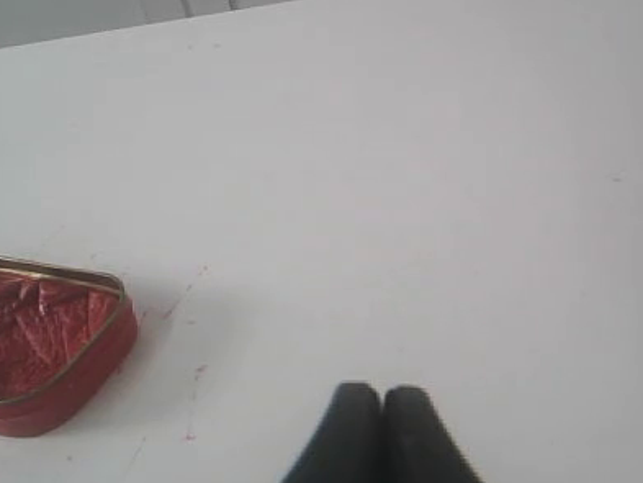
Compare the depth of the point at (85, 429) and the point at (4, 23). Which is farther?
The point at (4, 23).
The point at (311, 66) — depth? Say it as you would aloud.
Fifty-eight centimetres.
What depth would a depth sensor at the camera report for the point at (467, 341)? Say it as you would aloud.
Thirty-four centimetres.
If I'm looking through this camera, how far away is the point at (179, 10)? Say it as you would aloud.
Ninety-eight centimetres.
